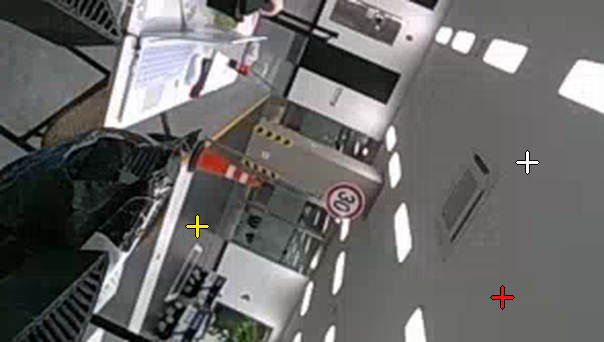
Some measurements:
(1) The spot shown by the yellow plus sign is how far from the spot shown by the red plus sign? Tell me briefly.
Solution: Close to 5.61 meters.
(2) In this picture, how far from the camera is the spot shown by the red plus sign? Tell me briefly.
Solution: About 2.95 meters.
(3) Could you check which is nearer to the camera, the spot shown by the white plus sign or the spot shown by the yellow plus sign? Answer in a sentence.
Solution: The spot shown by the white plus sign is in front.
